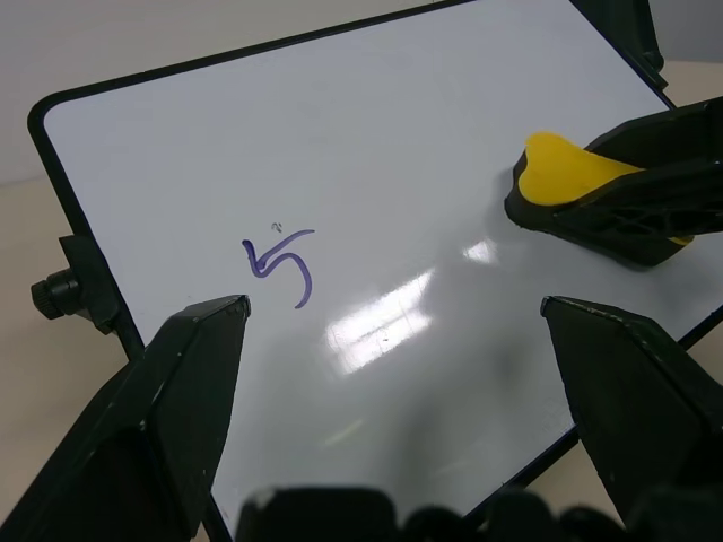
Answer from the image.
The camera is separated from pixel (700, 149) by 14.9 cm.
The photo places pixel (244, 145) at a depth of 15.9 cm.
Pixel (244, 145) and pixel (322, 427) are 10.1 cm apart.
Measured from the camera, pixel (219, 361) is 8.5 cm away.
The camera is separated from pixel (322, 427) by 12.6 cm.
